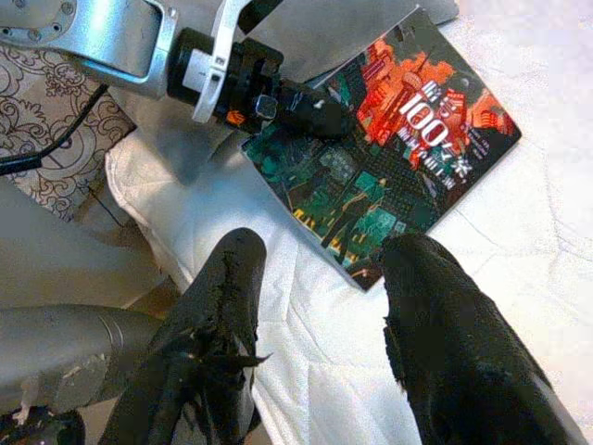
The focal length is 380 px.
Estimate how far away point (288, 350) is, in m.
0.276
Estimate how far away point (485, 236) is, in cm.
27.1
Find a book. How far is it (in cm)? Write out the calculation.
Location: (433, 129)
Endpoints: (298, 222), (476, 74)
Size in pixels = sqrt((476 - 298)^2 + (222 - 74)^2) = 231 px
True size ≈ 19.0 cm
Depth = focal length * true size / size in pixels = 380 * 19.0 / 231 = 31.3 cm
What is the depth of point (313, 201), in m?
0.287
